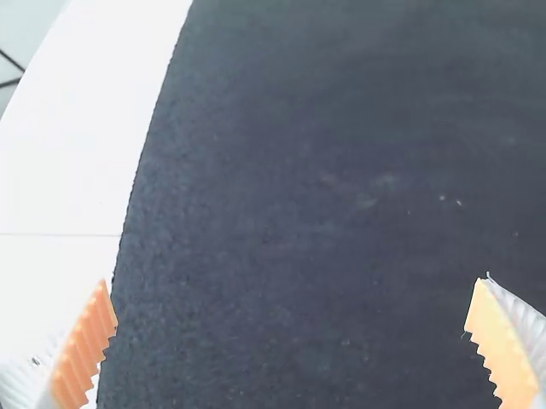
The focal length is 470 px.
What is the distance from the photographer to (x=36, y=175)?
464 mm

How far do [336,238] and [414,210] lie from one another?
74 millimetres

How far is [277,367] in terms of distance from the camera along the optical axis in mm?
338

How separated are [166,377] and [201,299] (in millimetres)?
71

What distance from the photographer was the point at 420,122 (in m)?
0.45

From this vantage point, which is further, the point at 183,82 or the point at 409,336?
the point at 183,82

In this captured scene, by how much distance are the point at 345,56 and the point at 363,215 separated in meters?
0.21

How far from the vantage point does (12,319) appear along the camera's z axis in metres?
0.38

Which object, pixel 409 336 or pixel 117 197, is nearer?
pixel 409 336

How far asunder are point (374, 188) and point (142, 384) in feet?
0.85

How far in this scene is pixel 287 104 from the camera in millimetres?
469

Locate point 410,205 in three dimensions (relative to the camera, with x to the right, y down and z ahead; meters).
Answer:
(0.102, -0.006, 0.402)

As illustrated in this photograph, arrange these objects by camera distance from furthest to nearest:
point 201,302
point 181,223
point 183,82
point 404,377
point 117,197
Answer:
point 183,82 → point 117,197 → point 181,223 → point 201,302 → point 404,377

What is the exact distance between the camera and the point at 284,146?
17.40 inches

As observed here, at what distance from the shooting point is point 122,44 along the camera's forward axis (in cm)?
56.4

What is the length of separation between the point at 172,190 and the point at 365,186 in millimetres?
175

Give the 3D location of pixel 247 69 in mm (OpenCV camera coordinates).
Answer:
(-51, -159, 501)

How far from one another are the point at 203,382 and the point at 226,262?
0.338 feet

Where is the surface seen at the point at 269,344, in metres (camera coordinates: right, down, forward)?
(-0.019, 0.100, 0.347)

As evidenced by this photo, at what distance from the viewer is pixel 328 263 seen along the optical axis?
0.38 metres

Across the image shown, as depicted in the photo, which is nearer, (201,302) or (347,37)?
(201,302)

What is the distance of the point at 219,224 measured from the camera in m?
0.40

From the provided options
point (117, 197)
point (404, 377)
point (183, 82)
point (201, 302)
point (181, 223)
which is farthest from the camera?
point (183, 82)
